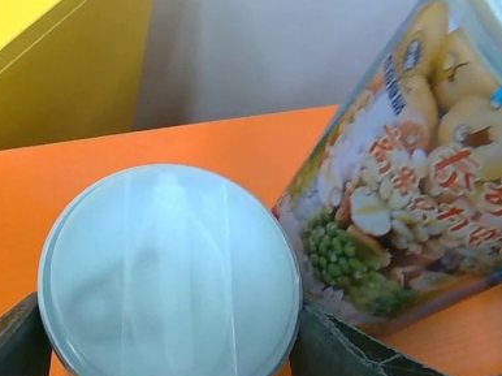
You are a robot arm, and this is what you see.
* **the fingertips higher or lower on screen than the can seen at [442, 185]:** lower
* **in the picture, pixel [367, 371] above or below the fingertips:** below
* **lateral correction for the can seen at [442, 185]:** right 2.2 inches
